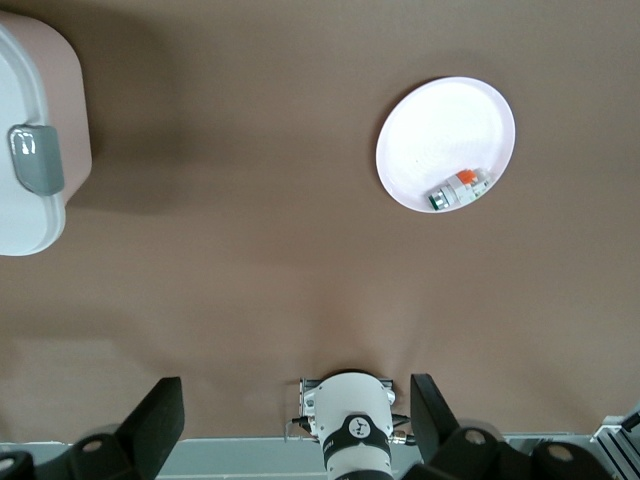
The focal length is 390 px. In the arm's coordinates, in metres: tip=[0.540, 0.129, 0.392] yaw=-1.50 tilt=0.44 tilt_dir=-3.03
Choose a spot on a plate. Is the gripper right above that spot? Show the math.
Plate: at (452, 125)
Spot straight below the gripper: (303, 126)
Offset right in the image ≈ 0.195 m
Offset up in the image ≈ -0.002 m
Image right, in the arm's axes = (cos(yaw), sin(yaw)) = (cos(-1.50), sin(-1.50)) = (0.071, -0.997)
Image up, in the arm's axes = (-sin(yaw), cos(yaw)) = (0.997, 0.071)
Move = offset right · image right + offset up · image up = 0.195 · (0.071, -0.997) + (-0.002) · (0.997, 0.071) = (0.012, -0.195) m
New position = tip + move = (0.540, 0.129) + (0.012, -0.195) = (0.552, -0.066) m
Distance to move = √(0.012² + (-0.195)²) = 0.195 m
Lined up (within 0.02 m)? 0.195 ≥ 0.02, so no
